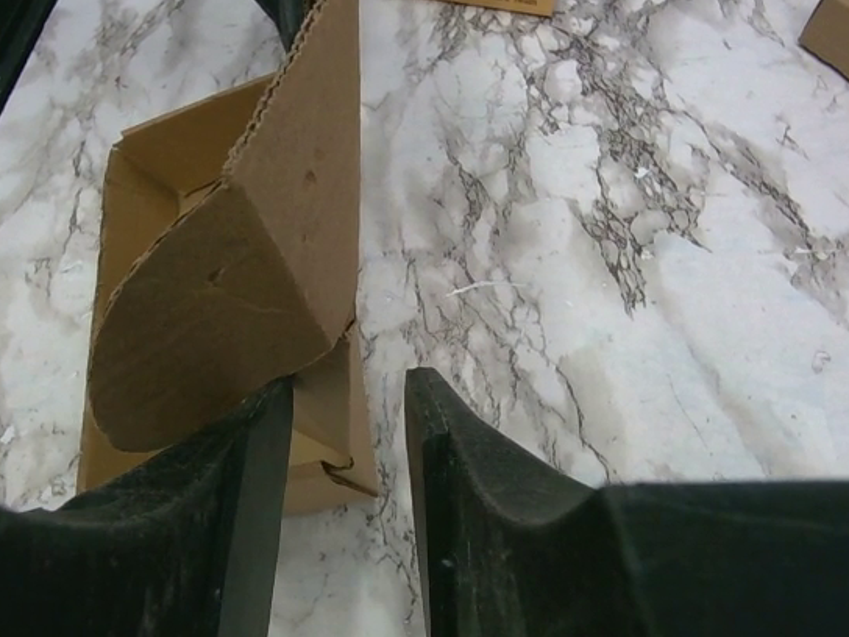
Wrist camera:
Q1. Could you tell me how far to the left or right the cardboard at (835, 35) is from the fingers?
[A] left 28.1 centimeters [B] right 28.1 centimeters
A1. [B]

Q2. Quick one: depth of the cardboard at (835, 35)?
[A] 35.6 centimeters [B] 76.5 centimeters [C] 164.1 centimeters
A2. [A]

